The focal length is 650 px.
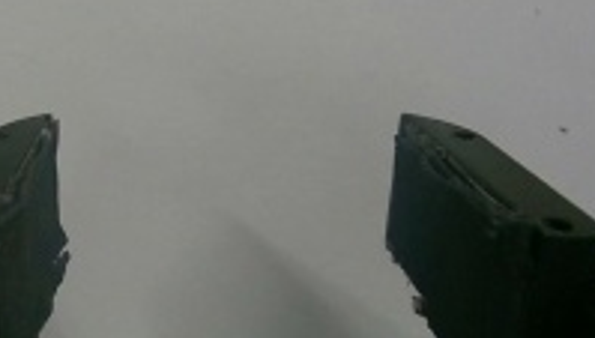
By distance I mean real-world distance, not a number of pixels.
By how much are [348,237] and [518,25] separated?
8.2 cm

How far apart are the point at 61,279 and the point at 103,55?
0.208ft

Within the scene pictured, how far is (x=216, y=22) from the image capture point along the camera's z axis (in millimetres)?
171

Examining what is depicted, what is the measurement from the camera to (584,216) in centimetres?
7.9

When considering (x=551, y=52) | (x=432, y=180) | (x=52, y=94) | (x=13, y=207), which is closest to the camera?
(x=13, y=207)

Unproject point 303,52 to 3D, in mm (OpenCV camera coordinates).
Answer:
(1, -30, 169)

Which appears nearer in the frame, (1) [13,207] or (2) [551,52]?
(1) [13,207]

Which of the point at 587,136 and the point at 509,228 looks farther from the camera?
the point at 587,136

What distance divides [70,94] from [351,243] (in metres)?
0.075

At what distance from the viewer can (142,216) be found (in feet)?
0.446

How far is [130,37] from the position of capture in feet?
0.542

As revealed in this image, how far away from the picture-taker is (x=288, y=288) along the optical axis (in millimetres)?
132

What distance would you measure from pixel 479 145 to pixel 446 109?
70mm

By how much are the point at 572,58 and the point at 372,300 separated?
0.088 meters

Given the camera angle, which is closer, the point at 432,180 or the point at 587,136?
the point at 432,180

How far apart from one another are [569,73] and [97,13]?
121 mm

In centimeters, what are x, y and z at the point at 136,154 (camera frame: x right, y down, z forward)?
(-3.7, -0.3, 14.5)

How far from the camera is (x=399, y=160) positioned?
101mm

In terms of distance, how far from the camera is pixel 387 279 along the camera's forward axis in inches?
5.34

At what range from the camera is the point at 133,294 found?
4.97 inches

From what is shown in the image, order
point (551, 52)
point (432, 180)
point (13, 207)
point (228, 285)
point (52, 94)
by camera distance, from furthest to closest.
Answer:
point (551, 52), point (52, 94), point (228, 285), point (432, 180), point (13, 207)

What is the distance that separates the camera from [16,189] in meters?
0.073

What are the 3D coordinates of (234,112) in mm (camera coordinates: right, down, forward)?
(-15, -14, 155)
